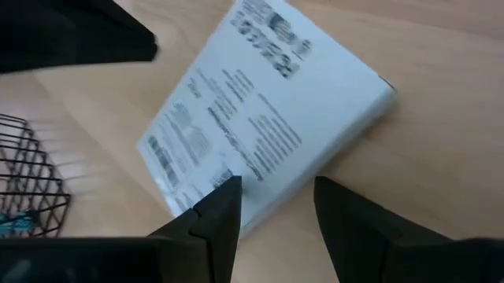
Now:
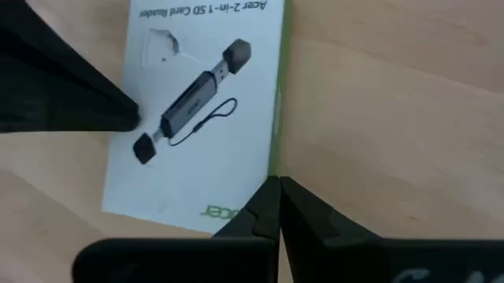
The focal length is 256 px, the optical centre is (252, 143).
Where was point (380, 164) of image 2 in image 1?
out of view
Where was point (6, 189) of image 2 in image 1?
[122, 190]
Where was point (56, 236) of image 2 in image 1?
hidden
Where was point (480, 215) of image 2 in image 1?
out of view
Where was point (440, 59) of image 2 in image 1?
out of view
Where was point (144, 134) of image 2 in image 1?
moved
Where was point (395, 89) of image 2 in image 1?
out of view
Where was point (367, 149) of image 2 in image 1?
out of view
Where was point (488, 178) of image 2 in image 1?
out of view
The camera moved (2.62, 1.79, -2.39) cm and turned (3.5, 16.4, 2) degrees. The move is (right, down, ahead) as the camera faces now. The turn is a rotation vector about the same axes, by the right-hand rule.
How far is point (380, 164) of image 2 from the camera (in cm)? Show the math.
Same point in image 1: out of view, so can't triangulate
Estimated depth ≈ 10.8 cm
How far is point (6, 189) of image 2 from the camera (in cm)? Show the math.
Same point in image 1: (122, 190)
Lens distortion: small
With the camera's turn undone = (122, 190) rotated by (-3.5, -16.4, -2) degrees = (10, 226)
Disparity in y = 226 - 189 = 37 px
Pixels from centre = 226 - 143 = 83 px
Depth = (focal length × move down - pixels from centre × move ahead) / disparity = (256 × 1.79 - 83 × (-2.39)) / 37 = (458.24 - (-198.37)) / 37 = 656.61 / 37 = 17.7 cm
